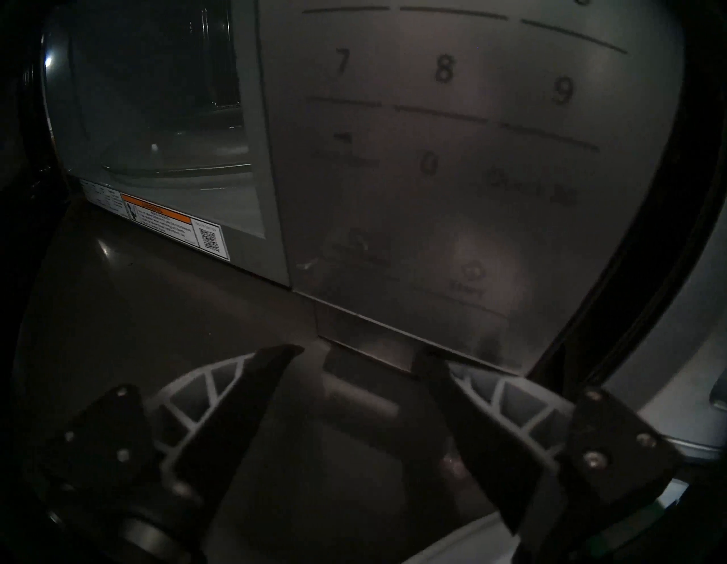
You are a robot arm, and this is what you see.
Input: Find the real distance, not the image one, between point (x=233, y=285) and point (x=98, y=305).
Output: Straight line: 10.1cm.
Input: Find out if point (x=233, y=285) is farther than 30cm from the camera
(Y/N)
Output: N
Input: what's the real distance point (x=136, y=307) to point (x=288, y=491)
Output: Looks like 15.4cm.
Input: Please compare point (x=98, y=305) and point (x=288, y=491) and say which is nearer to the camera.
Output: That's point (x=288, y=491).
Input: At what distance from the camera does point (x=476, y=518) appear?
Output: Maybe 9.1cm.
